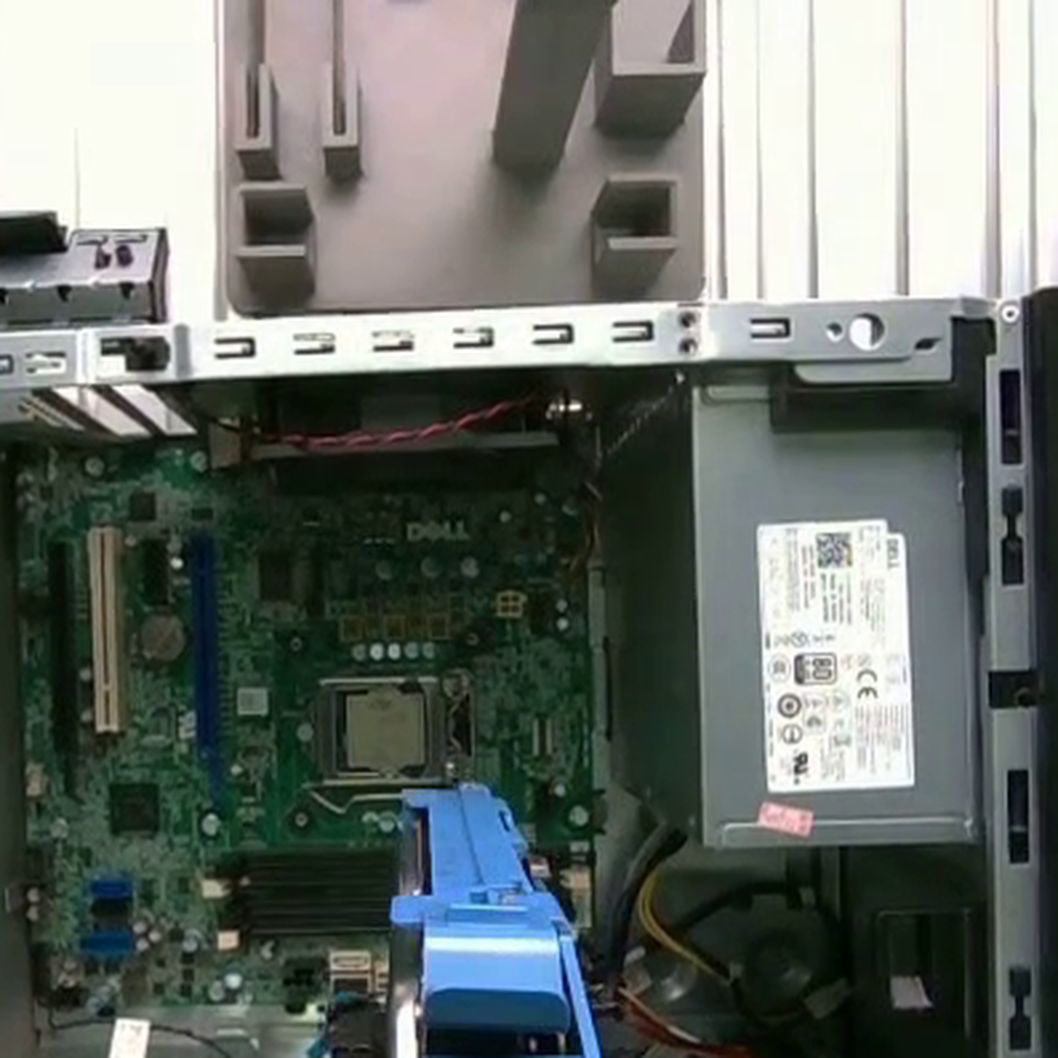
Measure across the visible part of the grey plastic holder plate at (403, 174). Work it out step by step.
Real span ≈ 20.3 cm
Edge pixels: (227, 157), (699, 157)
Span in pixels = 699 - 227 = 472 px
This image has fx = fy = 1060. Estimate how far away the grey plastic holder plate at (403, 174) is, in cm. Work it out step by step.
Depth = focal length · real span / span in pixels = 1060 · 20.3 / 472 = 45.6 cm
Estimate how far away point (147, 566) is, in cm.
44.6
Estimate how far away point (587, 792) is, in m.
0.446
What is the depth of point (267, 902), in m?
0.444
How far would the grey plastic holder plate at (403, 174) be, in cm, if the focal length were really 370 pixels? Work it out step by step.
Depth = focal length · real span / span in pixels = 370 · 20.3 / 472 = 15.9 cm
